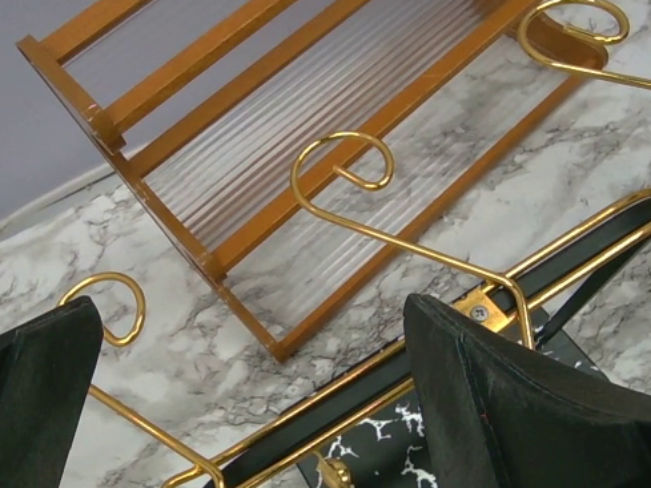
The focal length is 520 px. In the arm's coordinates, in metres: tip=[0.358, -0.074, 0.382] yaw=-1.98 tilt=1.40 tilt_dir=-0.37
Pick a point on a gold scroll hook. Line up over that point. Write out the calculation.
Gold scroll hook: pixel (589, 1)
Going straight down, the gripper lands at: (340, 460)
Gap right in the image ≈ 0.170 m
Gap up in the image ≈ 0.198 m
Image right, in the arm's axes = (cos(yaw), sin(yaw)) = (cos(-1.98), sin(-1.98)) = (-0.398, -0.917)
Image up, in the arm's axes = (-sin(yaw), cos(yaw)) = (0.917, -0.398)
Move = gap right × image right + gap up × image up = 0.170 × (-0.398, -0.917) + 0.198 × (0.917, -0.398) = (0.114, -0.235) m
Target = tip + move = (0.358, -0.074) + (0.114, -0.235) = (0.472, -0.309) m
Distance to move = √(0.114² + (-0.235)²) = 0.261 m
Lined up before moving (within 0.02 m)? 0.261 ≥ 0.02, so no
